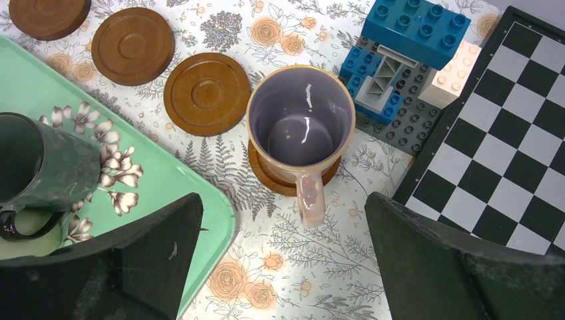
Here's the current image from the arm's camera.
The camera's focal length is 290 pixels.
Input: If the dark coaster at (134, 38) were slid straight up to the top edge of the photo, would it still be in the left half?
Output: yes
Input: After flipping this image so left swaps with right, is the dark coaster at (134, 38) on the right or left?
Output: right
